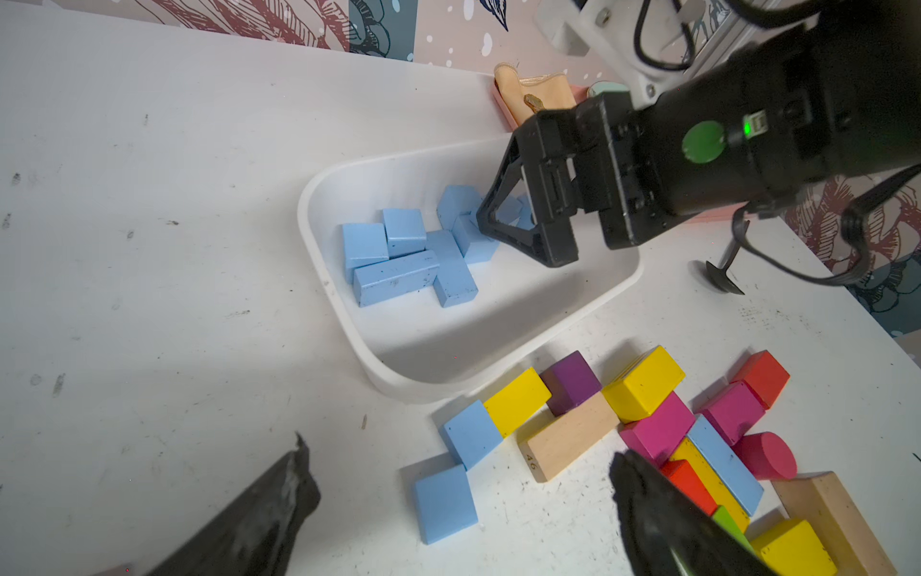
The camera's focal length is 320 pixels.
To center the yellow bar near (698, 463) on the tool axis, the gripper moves 6.9 in to the right and 5.1 in down.
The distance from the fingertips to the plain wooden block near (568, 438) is 5.9 in.
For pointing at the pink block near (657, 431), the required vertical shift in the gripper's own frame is down.
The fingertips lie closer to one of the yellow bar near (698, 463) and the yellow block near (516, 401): the yellow block.
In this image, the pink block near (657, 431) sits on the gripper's right.
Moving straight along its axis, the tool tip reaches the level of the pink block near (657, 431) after 4.1 in.
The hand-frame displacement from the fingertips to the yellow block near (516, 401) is 1.6 in to the right, 3.2 in down and 4.0 in forward.
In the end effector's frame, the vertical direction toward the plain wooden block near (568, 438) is down.
